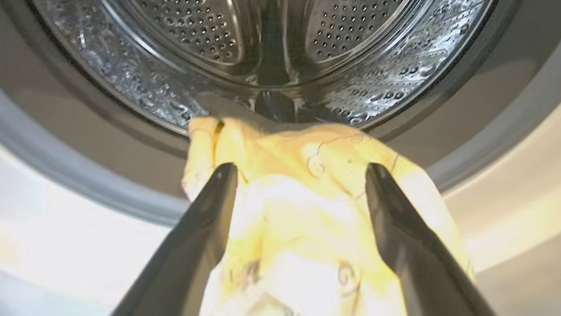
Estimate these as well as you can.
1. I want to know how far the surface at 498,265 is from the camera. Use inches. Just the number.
10.4
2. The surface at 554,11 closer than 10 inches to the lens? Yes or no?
yes
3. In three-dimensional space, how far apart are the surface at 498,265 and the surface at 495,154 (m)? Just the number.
0.116
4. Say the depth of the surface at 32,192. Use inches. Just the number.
8.9
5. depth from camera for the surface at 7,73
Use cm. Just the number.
17.1
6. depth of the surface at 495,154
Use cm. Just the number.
20.2
